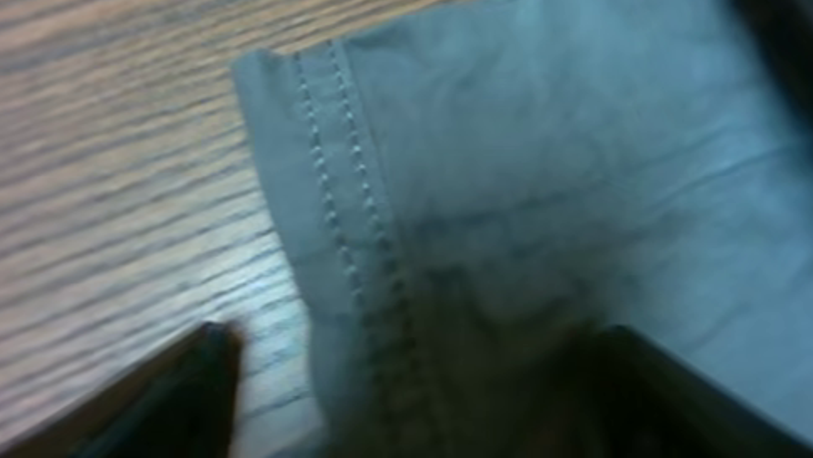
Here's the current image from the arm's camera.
How far does the TCP still need to travel forward to reach the level of the grey garment at (555, 171)? 2.7cm
If I wanted my jaws lined up with the grey garment at (555, 171), how far would I slide sideways? right: 2.9cm
